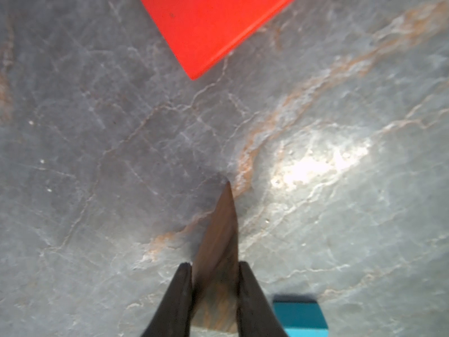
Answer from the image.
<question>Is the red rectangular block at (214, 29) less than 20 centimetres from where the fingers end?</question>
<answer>Yes</answer>
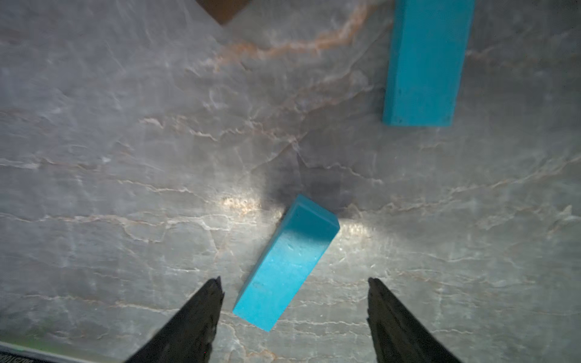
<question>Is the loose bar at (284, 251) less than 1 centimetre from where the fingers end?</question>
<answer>No</answer>
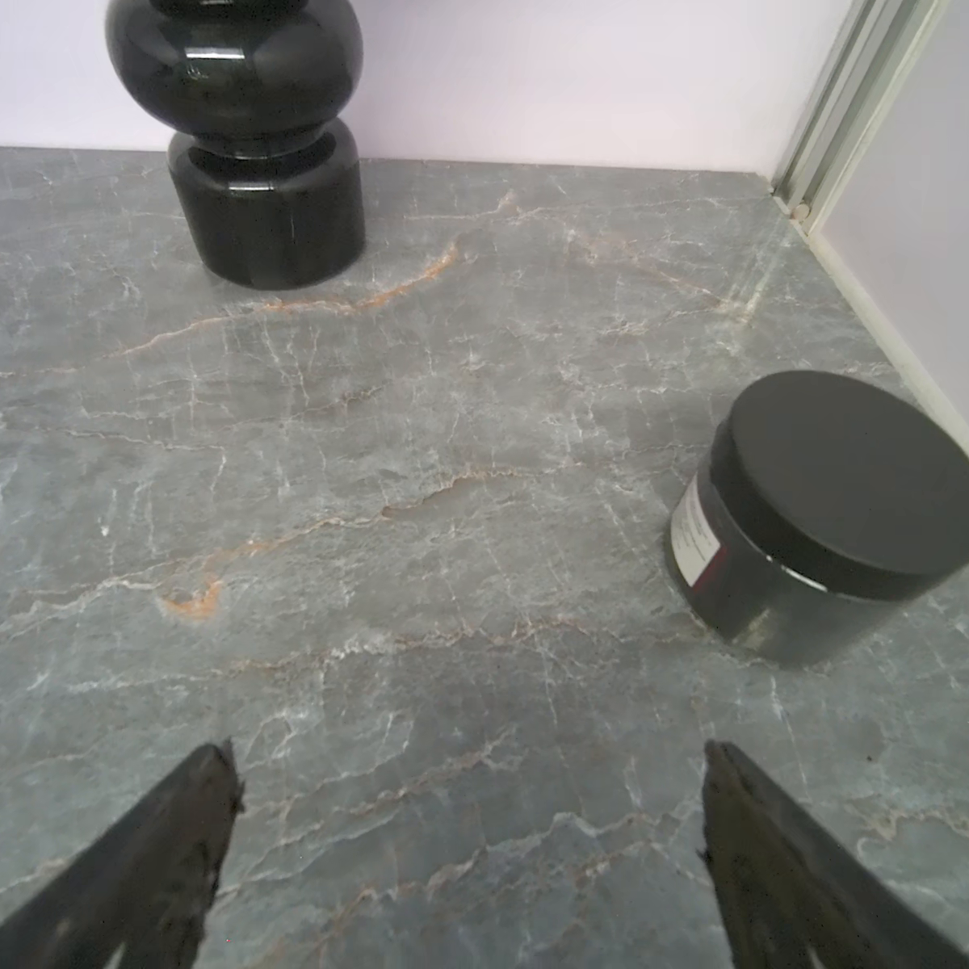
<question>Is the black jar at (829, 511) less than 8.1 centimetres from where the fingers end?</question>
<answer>No</answer>
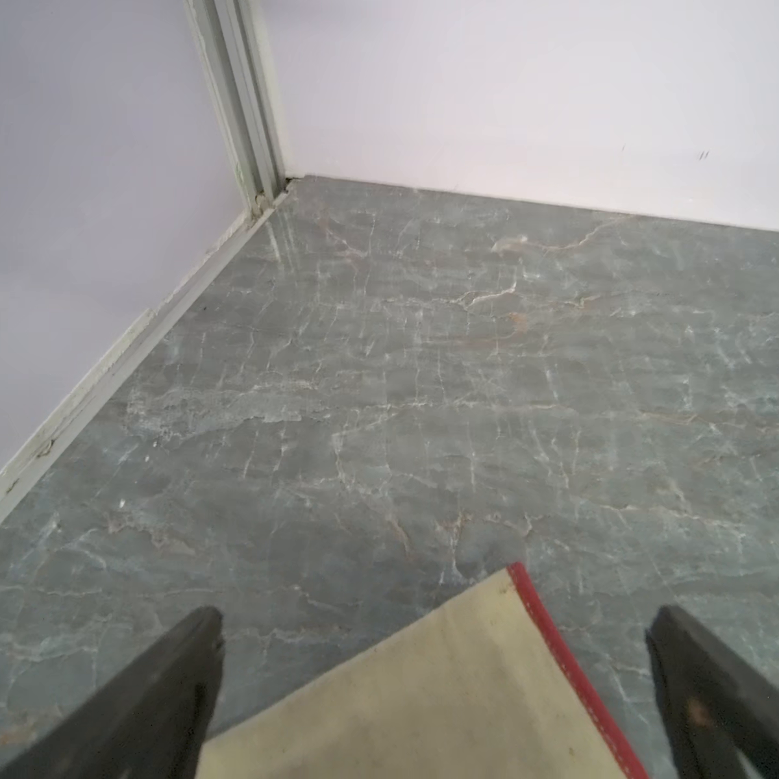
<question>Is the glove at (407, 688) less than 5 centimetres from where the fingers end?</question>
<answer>No</answer>
